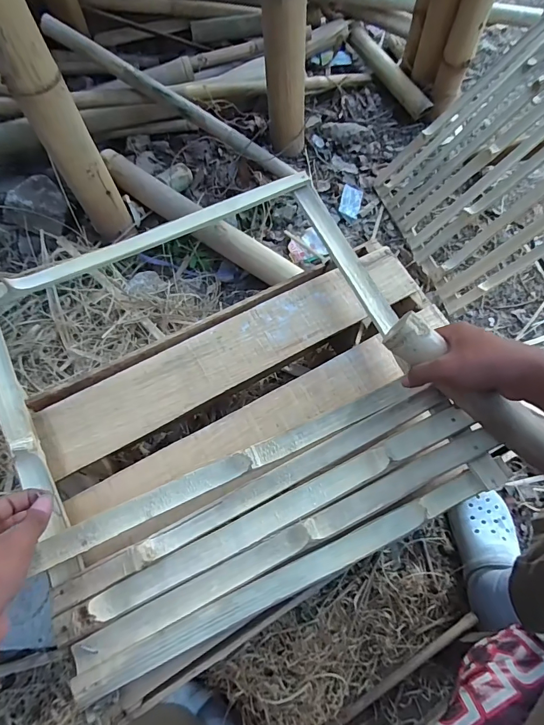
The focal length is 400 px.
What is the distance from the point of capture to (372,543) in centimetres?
43.2

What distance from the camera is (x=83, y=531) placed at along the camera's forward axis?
0.422 m

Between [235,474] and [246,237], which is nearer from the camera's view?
[235,474]

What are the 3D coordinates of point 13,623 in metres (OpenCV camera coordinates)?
(-0.395, 0.399, 0.610)

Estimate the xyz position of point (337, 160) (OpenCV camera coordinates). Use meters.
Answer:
(0.193, -0.591, 1.167)

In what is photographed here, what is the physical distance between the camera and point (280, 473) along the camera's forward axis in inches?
17.78

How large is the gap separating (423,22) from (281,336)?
1.094m

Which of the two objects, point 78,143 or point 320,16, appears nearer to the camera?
point 78,143

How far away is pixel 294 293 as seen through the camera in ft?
1.917

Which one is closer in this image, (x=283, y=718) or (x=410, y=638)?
(x=283, y=718)

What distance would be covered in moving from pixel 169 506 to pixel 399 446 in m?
0.267

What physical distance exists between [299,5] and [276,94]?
19.6cm

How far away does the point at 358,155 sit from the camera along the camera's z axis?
117.4cm

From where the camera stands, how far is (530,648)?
20.88 inches

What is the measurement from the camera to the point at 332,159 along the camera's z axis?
1162 millimetres

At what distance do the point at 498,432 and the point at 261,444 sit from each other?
0.857 ft

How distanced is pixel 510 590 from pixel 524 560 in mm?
55

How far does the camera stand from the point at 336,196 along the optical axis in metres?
1.115

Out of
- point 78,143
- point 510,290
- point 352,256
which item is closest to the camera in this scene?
point 352,256

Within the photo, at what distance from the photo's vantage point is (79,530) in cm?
42.3

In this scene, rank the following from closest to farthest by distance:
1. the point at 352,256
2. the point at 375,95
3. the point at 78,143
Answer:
1. the point at 352,256
2. the point at 78,143
3. the point at 375,95

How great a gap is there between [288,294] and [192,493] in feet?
1.000

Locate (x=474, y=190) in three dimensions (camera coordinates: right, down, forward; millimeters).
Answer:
(496, -421, 976)
